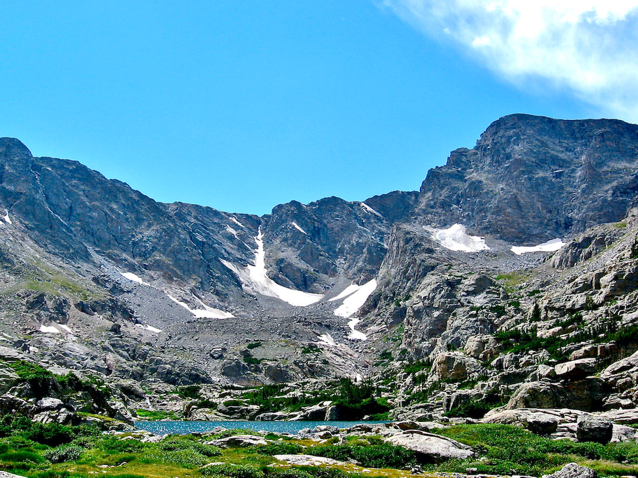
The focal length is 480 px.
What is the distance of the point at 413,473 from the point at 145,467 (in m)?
13.8

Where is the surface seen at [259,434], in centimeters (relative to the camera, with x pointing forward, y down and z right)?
(4434, 1792, -547)

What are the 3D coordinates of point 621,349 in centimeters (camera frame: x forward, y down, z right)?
(7078, 1591, 4346)

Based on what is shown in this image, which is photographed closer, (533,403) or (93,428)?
(93,428)

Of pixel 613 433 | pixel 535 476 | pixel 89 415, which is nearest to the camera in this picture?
pixel 535 476

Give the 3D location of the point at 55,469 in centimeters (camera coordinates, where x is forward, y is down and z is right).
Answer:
(2151, 1036, -1186)

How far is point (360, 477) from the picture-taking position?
22.4 metres

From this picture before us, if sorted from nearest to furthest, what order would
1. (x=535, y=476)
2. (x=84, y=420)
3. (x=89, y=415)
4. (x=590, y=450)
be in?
(x=535, y=476) → (x=590, y=450) → (x=84, y=420) → (x=89, y=415)

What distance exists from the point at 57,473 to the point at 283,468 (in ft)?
33.1

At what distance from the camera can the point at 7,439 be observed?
29656mm

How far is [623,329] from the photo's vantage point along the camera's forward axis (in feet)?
257

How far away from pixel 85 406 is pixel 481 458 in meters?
62.8

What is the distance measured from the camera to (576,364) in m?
64.7

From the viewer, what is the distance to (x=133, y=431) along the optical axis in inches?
2117

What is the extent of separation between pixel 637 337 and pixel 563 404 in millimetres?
20709

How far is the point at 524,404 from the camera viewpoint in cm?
6014

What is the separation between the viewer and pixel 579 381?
204 feet

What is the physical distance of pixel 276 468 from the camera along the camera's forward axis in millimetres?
23797

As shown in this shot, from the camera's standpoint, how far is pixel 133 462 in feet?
84.5

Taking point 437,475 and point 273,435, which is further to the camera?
point 273,435

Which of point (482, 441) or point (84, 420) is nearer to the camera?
point (482, 441)

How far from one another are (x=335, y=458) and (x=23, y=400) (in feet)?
119

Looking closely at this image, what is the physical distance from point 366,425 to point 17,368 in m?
52.0
